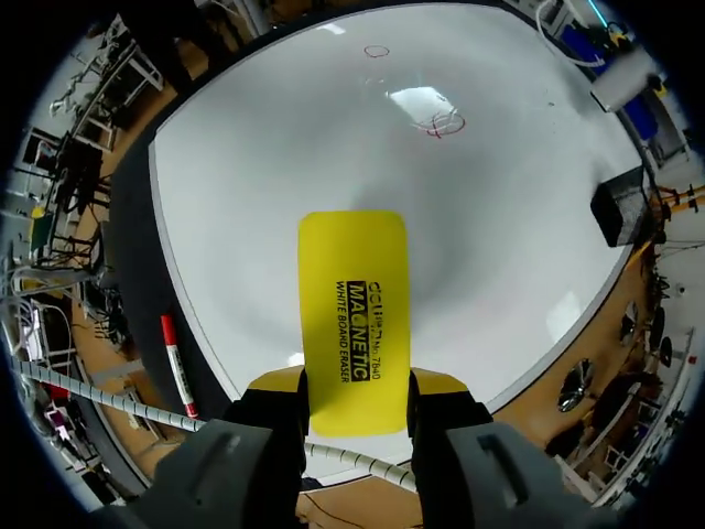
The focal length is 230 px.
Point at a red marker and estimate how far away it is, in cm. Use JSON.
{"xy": [167, 324], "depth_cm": 20.6}
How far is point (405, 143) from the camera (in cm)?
19.6
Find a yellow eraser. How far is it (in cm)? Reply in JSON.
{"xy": [354, 263], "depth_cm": 9.4}
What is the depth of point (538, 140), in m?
0.183
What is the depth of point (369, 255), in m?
0.095
